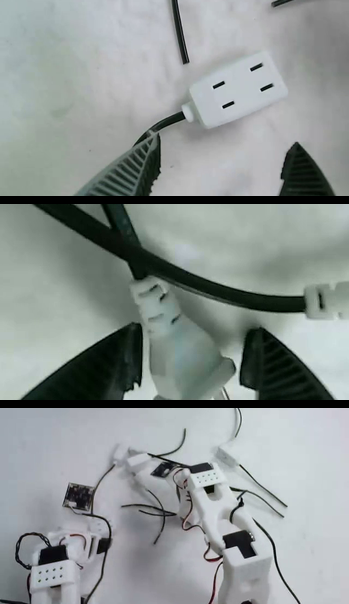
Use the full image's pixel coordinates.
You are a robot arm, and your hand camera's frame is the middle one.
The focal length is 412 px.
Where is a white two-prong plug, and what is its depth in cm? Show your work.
Location: (182, 367)
Opposite edges: (150, 367), (219, 352)
Span in the image = sqrt((219 - 150)^2 + (367 - 352)^2) = 71 px
Physical span ≈ 2.0 cm
Depth = focal length * physical span / span in the image = 412 * 2.0 / 71 = 11.6 cm
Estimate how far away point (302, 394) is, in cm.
9.7
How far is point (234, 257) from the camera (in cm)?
10.3
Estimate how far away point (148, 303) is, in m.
0.108
